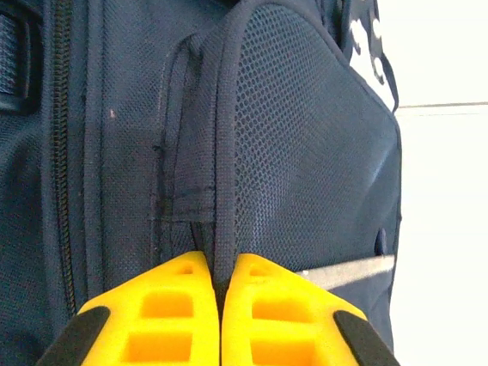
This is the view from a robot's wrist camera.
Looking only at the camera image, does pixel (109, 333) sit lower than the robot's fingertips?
yes
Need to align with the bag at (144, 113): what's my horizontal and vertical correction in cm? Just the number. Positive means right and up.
(-2.5, 3.4)
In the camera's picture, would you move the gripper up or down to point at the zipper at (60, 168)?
up
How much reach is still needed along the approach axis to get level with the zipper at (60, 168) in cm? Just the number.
1.8
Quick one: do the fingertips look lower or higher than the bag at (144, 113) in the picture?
lower
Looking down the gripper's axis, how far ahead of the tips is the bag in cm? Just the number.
3.6
